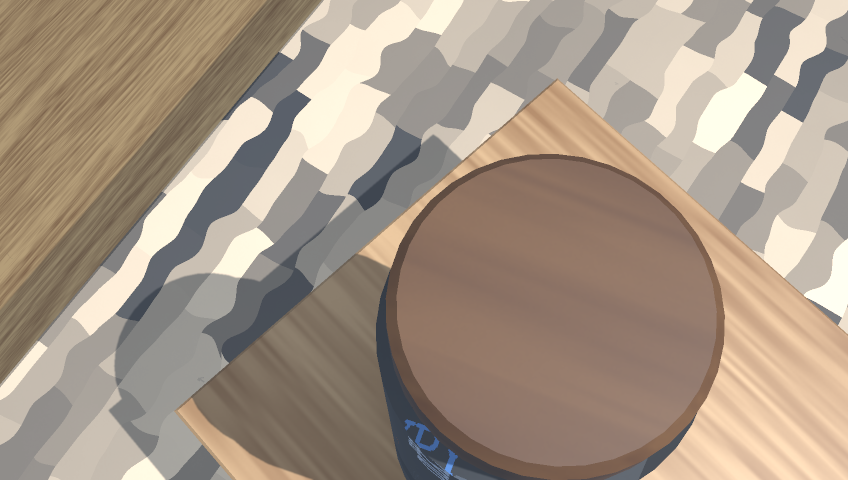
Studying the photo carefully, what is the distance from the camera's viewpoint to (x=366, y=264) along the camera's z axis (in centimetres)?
31.5

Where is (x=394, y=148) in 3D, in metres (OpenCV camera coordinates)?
(-0.014, -0.044, 0.452)

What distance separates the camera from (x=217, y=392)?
300mm

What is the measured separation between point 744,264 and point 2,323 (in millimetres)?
1150

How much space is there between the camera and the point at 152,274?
0.430 metres

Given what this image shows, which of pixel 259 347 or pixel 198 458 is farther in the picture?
pixel 198 458

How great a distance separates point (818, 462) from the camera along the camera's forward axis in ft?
0.958

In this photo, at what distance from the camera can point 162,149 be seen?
133.6 cm

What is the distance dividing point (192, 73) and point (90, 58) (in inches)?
6.10

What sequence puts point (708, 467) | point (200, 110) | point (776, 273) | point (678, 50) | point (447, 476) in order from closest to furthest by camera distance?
point (447, 476) → point (708, 467) → point (776, 273) → point (678, 50) → point (200, 110)

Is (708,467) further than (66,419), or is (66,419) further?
(66,419)

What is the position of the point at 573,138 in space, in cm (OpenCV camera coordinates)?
(5.3, -3.6, 33.1)

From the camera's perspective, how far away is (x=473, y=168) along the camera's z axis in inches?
12.88

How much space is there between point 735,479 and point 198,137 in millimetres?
1154

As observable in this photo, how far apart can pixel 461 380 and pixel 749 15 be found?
1.249 feet

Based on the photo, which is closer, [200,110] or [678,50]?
[678,50]

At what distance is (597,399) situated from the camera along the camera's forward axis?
0.160m

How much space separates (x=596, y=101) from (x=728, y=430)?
0.687 ft

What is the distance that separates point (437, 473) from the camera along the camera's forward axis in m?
0.189

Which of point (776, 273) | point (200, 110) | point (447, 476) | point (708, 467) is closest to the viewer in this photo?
point (447, 476)

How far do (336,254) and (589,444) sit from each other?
28.5cm

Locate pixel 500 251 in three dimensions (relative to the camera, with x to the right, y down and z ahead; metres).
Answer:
(0.014, 0.002, 0.169)

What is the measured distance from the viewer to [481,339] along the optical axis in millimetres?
164
